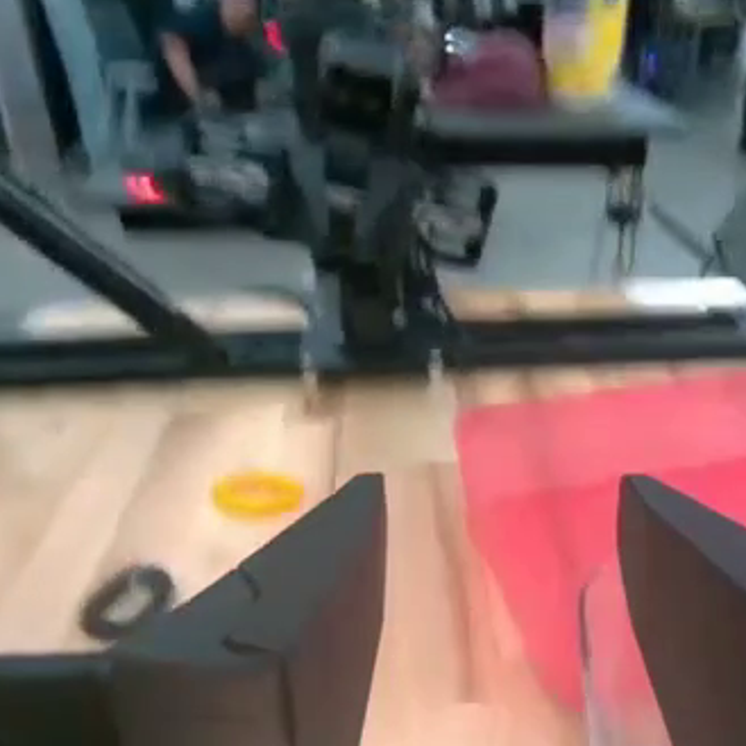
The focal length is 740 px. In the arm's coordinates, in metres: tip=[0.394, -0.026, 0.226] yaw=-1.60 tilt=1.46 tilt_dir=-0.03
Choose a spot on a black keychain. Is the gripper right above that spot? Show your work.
Black keychain: at (130, 602)
Going straight down, the gripper lands: below the picture
Error right in the picture ≈ -0.184 m
Error up in the picture ≈ 0.220 m
Picture right, in the arm's axes = (cos(yaw), sin(yaw)) = (cos(-1.60), sin(-1.60)) = (-0.029, -1.000)
Picture up, in the arm's axes = (-sin(yaw), cos(yaw)) = (1.000, -0.029)
Move = error right × picture right + error up × picture up = -0.184 × (-0.029, -1.000) + 0.220 × (1.000, -0.029) = (0.225, 0.178) m
Goal = tip + move = (0.394, -0.026) + (0.225, 0.178) = (0.619, 0.152) m
Distance to move = √(0.225² + 0.178²) = 0.287 m
Lined up (within 0.02 m)? 0.287 ≥ 0.02, so no
